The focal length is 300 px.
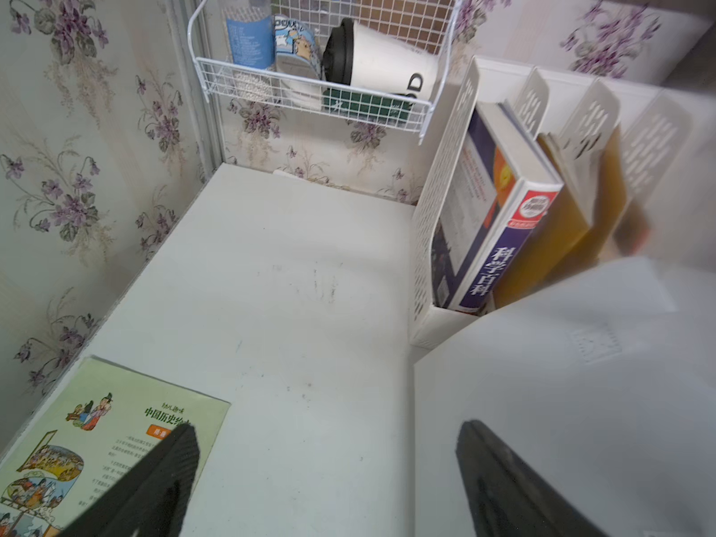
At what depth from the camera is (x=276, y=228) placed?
0.540 metres

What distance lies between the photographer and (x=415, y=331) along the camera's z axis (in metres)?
0.425

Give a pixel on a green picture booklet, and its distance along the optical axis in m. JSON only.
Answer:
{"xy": [100, 441], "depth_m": 0.302}

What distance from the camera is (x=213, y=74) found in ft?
1.193

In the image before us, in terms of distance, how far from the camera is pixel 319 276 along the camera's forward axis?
19.31 inches

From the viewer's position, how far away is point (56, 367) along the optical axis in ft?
1.217

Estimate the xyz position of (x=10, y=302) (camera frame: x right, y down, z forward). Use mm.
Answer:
(-393, 36, 305)

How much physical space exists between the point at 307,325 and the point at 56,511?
30.7cm

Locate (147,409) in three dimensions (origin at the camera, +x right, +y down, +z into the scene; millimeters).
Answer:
(-244, 153, 328)

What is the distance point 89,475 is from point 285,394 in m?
0.208

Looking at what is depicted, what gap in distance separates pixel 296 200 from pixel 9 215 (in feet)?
1.327

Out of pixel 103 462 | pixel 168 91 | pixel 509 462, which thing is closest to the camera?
pixel 509 462

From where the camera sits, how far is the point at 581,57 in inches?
19.36

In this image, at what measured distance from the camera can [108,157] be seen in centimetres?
39.6

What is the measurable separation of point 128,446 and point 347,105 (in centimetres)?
44.6

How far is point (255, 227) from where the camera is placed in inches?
21.01

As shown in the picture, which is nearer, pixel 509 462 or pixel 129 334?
pixel 509 462

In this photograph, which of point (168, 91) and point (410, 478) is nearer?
point (410, 478)
